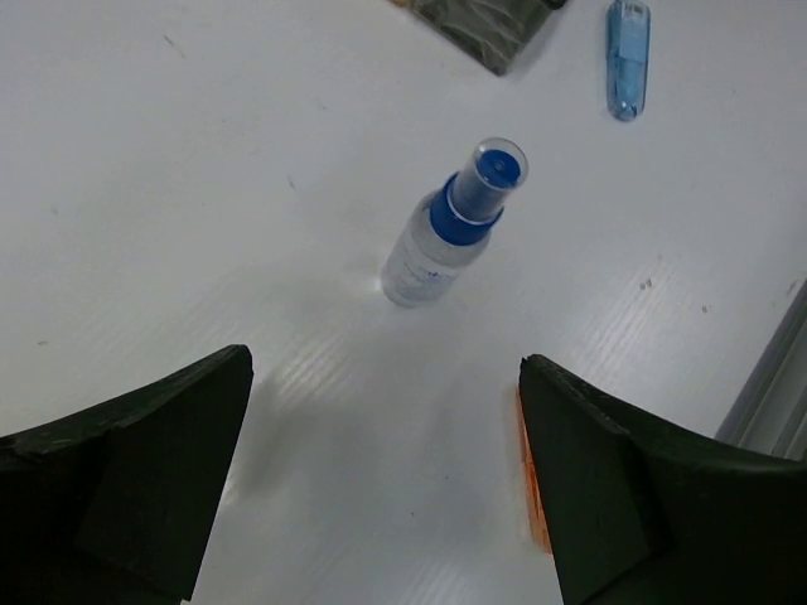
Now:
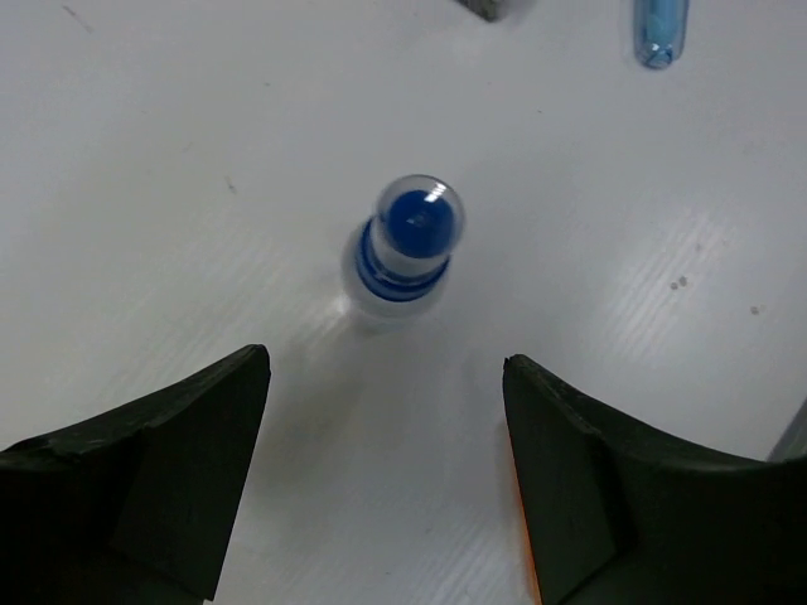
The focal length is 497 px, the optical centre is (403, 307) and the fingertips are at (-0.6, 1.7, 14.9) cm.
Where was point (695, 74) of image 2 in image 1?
[655, 126]
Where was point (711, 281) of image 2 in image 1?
[670, 284]
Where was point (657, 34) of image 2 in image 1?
[625, 95]
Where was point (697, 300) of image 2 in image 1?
[660, 298]
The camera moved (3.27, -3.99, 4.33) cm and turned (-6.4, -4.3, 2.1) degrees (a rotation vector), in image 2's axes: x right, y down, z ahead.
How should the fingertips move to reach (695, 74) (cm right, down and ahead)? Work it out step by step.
Same point in image 1: (655, 126)
Lens distortion: small
Without the rotation = (655, 126) rotated by (6.4, 4.3, -2.1) degrees = (710, 40)
Parallax in y = 40 - 74 = -34 px
Pixels from centre = 40 - 307 = -267 px
Depth = (focal length × move down - pixels from centre × move ahead) / parallax = (497 × (-3.99) - (-267) × 4.33) / (-34) = (-1983.03 - (-1156.11)) / (-34) = -826.92 / (-34) = 24.3 cm
Right of the camera ≈ 14.5 cm
Down from the camera ≈ -11.5 cm
Offset = (right, down, depth) - fingertips = (14.5, -11.5, 24.3) - (-0.6, 1.7, 14.9) = (15.1, -13.2, 9.4) cm
Between the fingers? no
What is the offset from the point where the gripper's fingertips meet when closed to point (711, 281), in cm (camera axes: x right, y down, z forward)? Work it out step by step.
Same point in image 1: (670, 284)
Lens distortion: small
Without the rotation = (670, 284) rotated by (6.4, 4.3, -2.1) degrees = (722, 214)
Parallax in y = 214 - 281 = -67 px
Pixels from centre = 214 - 307 = -93 px
Depth = (focal length × move down - pixels from centre × move ahead) / parallax = (497 × (-3.99) - (-93) × 4.33) / (-67) = (-1983.03 - (-402.69)) / (-67) = -1580.34 / (-67) = 23.6 cm
Right of the camera ≈ 14.8 cm
Down from the camera ≈ -1.2 cm
Offset = (right, down, depth) - fingertips = (14.8, -1.2, 23.6) - (-0.6, 1.7, 14.9) = (15.4, -2.9, 8.7) cm
Between the fingers? no
